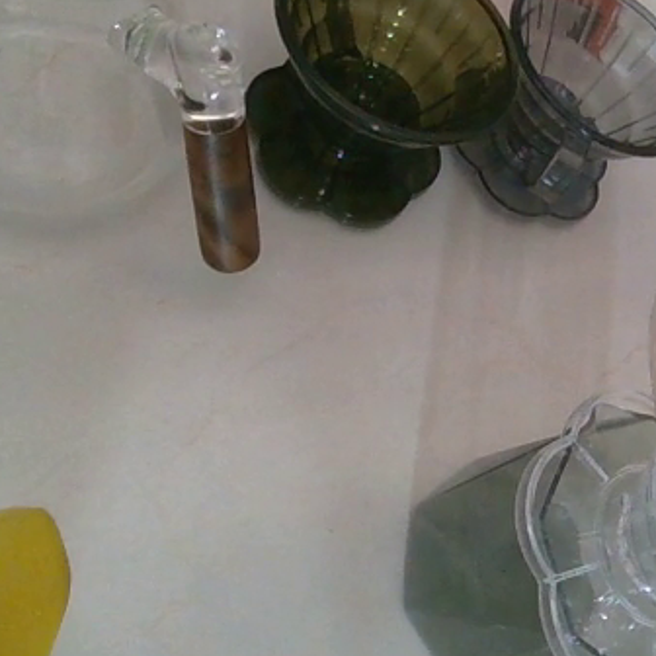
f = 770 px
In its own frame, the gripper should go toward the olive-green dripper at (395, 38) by 23mm left and 12mm up.
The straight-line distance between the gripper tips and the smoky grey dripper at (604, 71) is 351mm.
